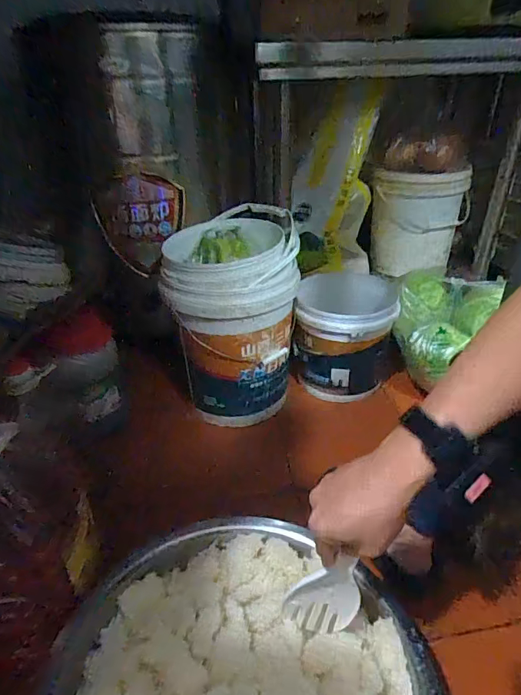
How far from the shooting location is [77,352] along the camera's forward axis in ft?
3.30

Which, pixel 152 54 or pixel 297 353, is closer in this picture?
pixel 152 54

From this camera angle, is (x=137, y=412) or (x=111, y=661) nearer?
(x=111, y=661)

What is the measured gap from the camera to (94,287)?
3.752 ft

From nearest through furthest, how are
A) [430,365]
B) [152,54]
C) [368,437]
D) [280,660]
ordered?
1. [280,660]
2. [152,54]
3. [430,365]
4. [368,437]

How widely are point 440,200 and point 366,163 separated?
24.3 cm

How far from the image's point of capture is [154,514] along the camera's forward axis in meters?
0.98

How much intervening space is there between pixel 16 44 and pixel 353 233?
91.2cm

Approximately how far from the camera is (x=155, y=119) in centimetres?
103.5

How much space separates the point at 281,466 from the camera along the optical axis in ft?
3.67

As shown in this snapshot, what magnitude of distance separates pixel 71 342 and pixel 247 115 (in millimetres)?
696

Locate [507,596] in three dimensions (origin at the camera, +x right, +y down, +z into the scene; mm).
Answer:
(409, 412, 741)

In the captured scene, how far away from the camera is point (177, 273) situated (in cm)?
90.9

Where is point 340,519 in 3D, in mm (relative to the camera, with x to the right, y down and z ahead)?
(72, 156, 407)

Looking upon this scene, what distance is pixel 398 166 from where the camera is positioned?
4.502ft

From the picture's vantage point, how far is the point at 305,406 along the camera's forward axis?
1.17m

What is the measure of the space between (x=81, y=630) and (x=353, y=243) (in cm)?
114.7

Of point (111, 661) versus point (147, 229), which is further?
point (147, 229)

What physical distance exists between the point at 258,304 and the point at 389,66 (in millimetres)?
661

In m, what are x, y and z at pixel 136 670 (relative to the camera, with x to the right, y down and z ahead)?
(-0.153, 0.398, 0.552)

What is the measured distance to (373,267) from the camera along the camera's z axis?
141.9 cm

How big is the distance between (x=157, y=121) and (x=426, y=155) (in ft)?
2.65

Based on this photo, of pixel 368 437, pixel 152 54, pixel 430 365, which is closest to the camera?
pixel 152 54
